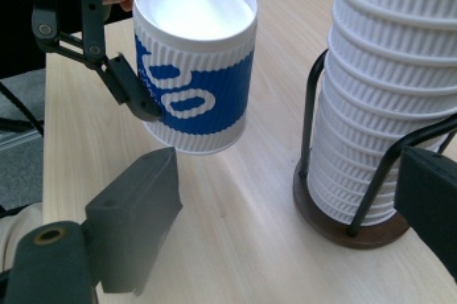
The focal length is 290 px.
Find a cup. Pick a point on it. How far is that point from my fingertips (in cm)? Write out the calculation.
Where the fingertips would meet: pixel (283, 166), depth ≈ 11.2 cm
Cup: pixel (194, 21), depth ≈ 13.2 cm
Forward = object depth - fingertip depth = 13.2 - 11.2 = 2.0 cm
Right of the fingertips ≈ -3.9 cm
Down from the fingertips ≈ -6.6 cm
Distance = √(forward² + right² + down²) = √(2.0² + (-3.9)² + (-6.6)²) = 7.9 cm
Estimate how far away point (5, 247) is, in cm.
31.6
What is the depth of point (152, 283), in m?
0.220
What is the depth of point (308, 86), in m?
0.185
